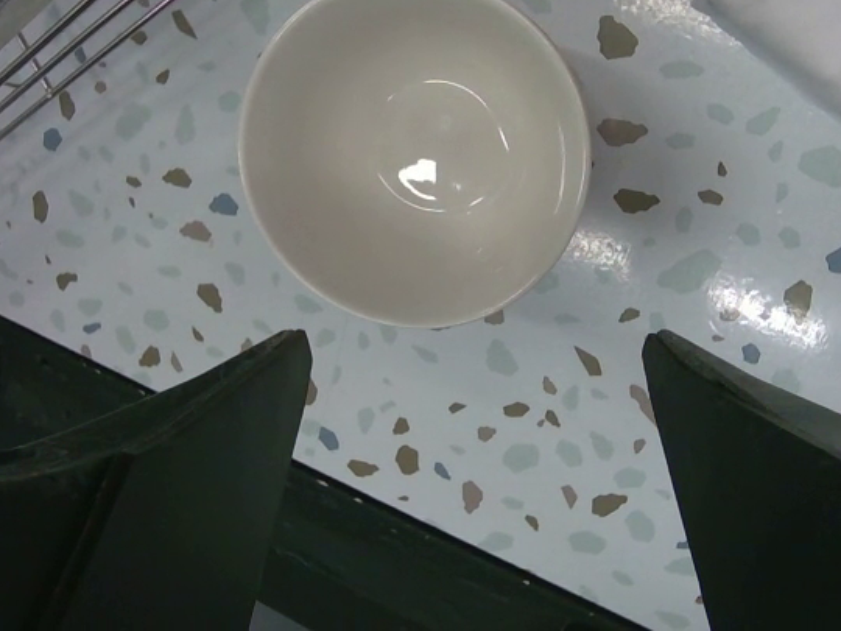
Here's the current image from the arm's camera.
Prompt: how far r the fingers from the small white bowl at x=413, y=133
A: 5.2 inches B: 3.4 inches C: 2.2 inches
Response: A: 5.2 inches

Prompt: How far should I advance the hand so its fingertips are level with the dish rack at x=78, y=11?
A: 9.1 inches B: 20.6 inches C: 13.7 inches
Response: A: 9.1 inches

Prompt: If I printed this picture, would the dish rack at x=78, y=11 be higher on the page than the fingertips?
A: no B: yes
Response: B: yes

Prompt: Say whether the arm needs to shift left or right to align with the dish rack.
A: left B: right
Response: A: left

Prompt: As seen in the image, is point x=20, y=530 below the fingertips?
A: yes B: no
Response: A: yes

